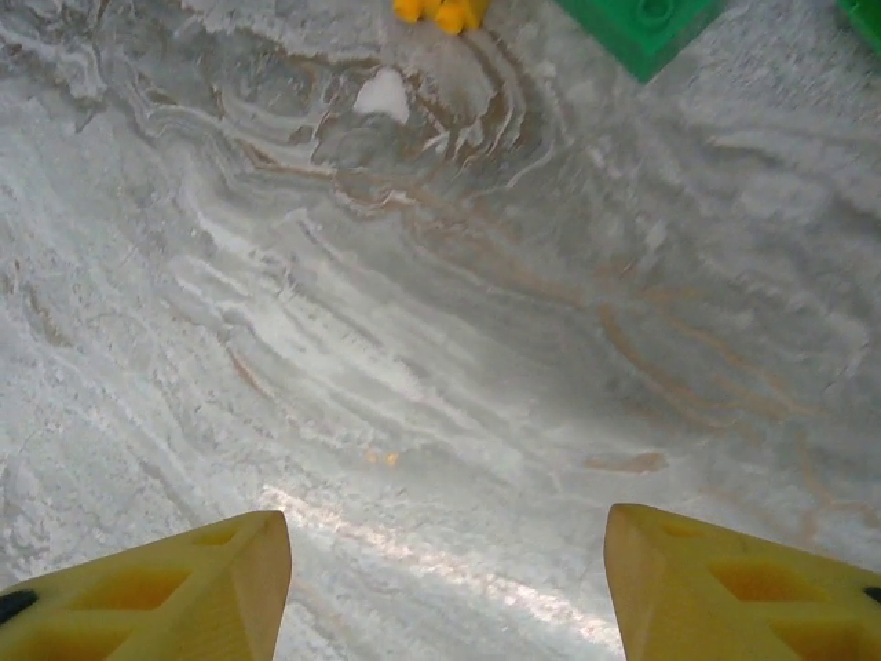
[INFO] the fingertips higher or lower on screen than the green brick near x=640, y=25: lower
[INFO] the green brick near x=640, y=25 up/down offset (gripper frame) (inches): up 3
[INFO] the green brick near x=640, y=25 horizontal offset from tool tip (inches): right 2
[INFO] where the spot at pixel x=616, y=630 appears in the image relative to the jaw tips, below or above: below
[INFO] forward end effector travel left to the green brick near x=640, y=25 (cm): 11
